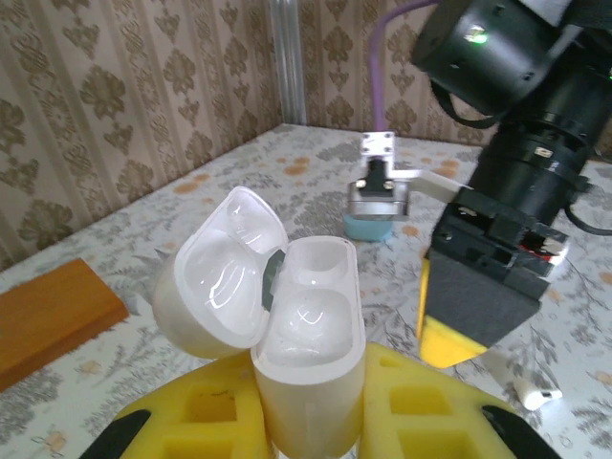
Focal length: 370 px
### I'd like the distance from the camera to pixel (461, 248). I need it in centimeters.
Looks like 20.5 centimeters.

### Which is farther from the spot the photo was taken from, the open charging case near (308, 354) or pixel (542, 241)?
Pixel (542, 241) sits farther back.

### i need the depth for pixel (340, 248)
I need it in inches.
Approximately 4.1 inches.

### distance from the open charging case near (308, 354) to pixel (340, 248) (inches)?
Roughly 1.6 inches in a straight line.

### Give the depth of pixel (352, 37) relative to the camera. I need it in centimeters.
74.2 centimeters from the camera.

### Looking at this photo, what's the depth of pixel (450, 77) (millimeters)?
It's 205 millimeters away.

